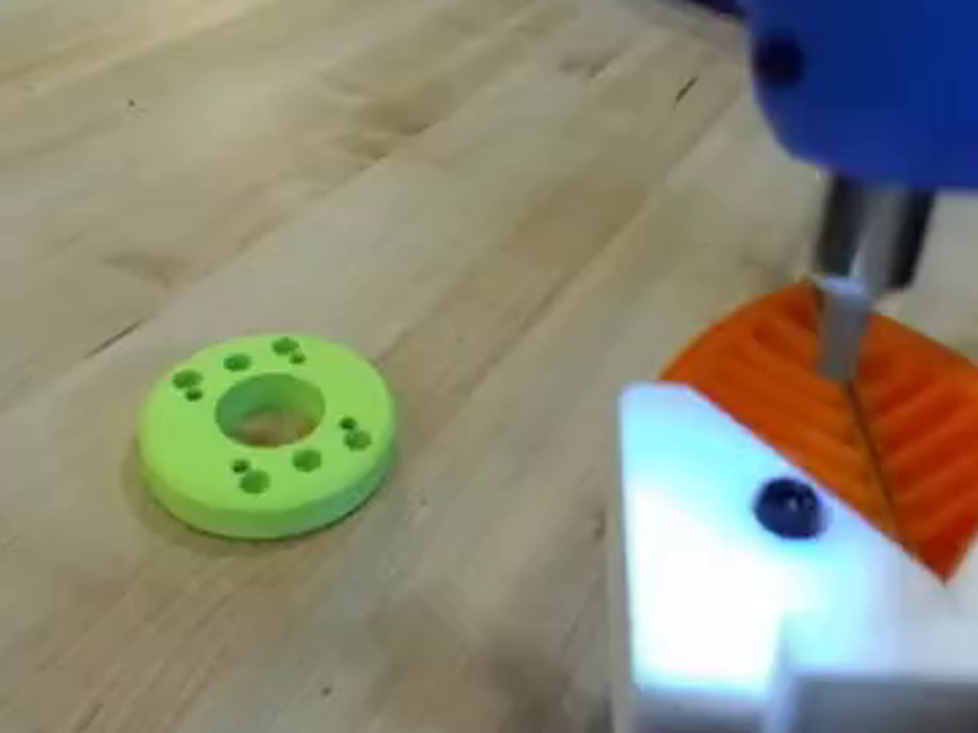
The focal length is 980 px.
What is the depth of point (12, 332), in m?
0.398
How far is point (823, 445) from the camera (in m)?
0.132
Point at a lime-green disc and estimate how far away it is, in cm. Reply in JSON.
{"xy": [265, 427], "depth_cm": 36.9}
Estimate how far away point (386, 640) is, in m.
0.312
